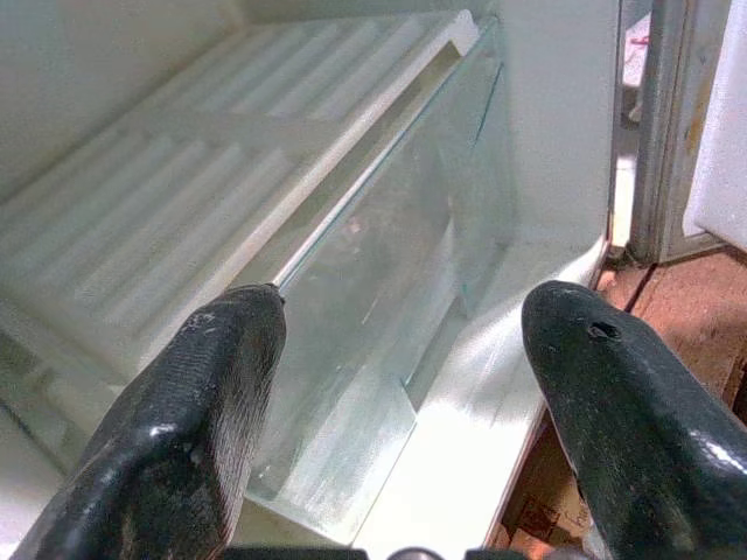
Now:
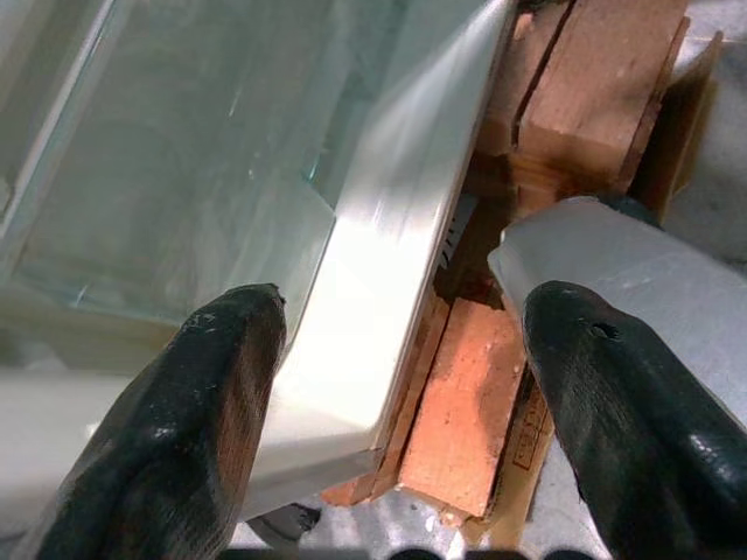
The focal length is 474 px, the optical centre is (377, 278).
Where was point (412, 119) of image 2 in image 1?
[503, 345]
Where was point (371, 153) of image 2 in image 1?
[461, 368]
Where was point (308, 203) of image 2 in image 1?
[398, 404]
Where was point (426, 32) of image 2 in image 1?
[523, 272]
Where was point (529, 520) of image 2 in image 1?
out of view
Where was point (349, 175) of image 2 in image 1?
[437, 384]
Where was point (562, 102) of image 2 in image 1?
hidden
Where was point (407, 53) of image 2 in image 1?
[504, 286]
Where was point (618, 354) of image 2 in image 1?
on the gripper
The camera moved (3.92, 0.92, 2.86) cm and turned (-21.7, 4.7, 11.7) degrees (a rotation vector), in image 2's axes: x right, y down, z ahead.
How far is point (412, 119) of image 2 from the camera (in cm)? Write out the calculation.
Same point in image 1: (503, 345)
Lens distortion: small
Corrected for the turn = (503, 345) rotated by (21.7, -4.7, -11.7) degrees = (457, 141)
Shift in x = 457 - 412 = 45 px
Pixels from centre = 457 - 377 = 80 px
Depth = (focal length * move right - pixels from centre * move ahead) / shift = (474 * 3.92 - 80 * 2.86) / 45 = (1858.08 - 228.8) / 45 = 1629.28 / 45 = 36.2 cm
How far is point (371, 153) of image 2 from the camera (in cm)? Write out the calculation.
Same point in image 1: (461, 368)
Lens distortion: small
Corrected for the turn = (461, 368) rotated by (21.7, -4.7, -11.7) degrees = (420, 172)
Shift in x = 420 - 371 = 49 px
Pixels from centre = 420 - 377 = 43 px
Depth = (focal length * move right - pixels from centre * move ahead) / shift = (474 * 3.92 - 43 * 2.86) / 49 = (1858.08 - 122.98) / 49 = 1735.1 / 49 = 35.4 cm
